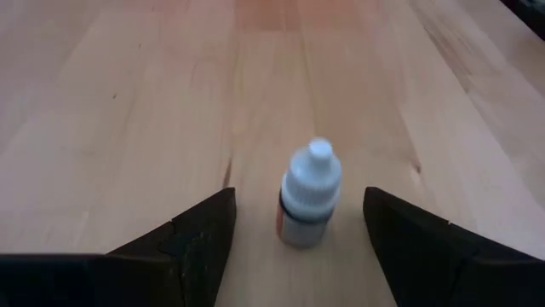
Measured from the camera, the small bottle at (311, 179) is 0.073 m away.
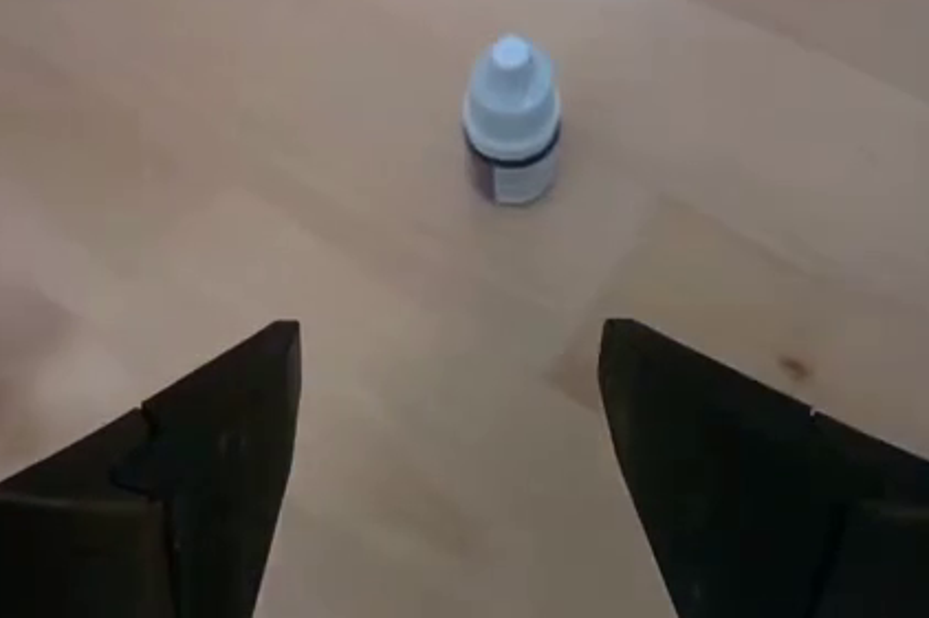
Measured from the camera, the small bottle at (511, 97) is 0.122 m away.
